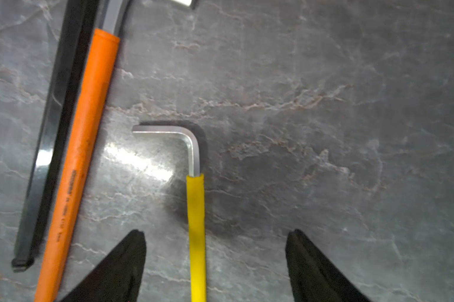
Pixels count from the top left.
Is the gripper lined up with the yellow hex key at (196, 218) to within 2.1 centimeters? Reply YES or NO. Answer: YES
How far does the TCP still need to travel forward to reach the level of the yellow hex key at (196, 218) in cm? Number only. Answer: 1.6
